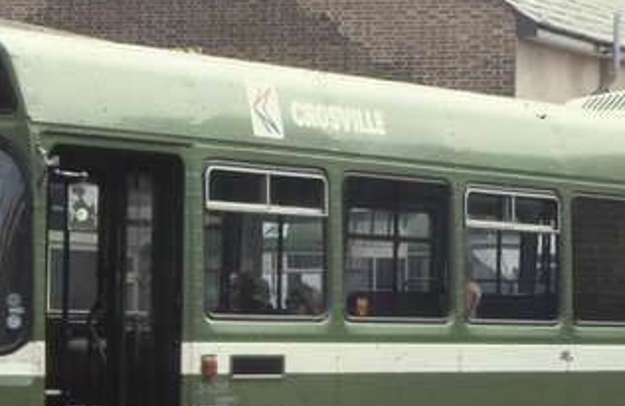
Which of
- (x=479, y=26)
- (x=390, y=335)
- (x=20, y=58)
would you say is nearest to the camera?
(x=20, y=58)

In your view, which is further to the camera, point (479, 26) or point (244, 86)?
point (479, 26)

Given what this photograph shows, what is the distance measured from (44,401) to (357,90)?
3.29 m

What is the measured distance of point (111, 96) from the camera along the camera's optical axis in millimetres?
12845

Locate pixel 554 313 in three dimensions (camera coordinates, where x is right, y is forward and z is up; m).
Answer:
(1.47, 16.60, -0.67)

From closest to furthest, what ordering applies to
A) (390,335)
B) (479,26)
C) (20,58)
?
(20,58)
(390,335)
(479,26)

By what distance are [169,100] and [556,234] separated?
4015 mm

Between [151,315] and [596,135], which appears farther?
[596,135]

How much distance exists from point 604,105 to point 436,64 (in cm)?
2741

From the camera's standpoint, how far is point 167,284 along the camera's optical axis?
13282 mm

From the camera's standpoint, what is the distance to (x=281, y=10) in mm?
48350

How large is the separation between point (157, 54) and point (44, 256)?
1586mm

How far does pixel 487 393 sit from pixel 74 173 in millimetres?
4112

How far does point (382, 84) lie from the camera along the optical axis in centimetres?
1510

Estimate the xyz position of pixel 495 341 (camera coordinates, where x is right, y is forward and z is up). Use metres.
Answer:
(1.06, 15.91, -0.80)

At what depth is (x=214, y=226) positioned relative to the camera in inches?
531

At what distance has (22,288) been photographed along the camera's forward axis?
39.8 feet

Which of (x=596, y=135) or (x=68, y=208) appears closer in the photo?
(x=68, y=208)

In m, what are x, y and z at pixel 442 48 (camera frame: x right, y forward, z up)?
(2.19, 46.61, 2.61)

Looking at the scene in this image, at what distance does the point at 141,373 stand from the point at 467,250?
2.99 m

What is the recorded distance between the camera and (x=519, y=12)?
46.1 m

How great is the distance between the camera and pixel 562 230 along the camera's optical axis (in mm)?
16631

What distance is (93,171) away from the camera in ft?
43.2
